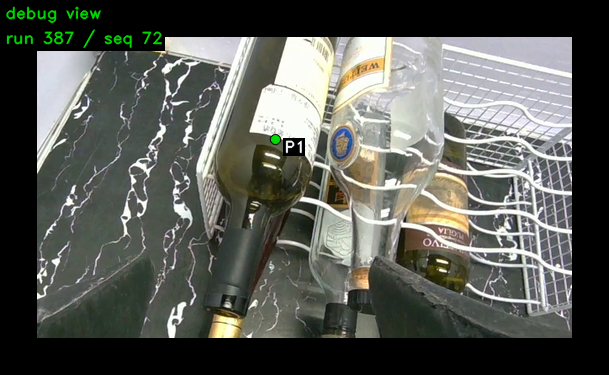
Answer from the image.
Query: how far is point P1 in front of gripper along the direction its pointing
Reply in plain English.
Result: Moving straight along its axis, the tool tip reaches the level of point P1 after 120 mm.
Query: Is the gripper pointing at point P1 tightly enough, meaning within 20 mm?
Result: No.
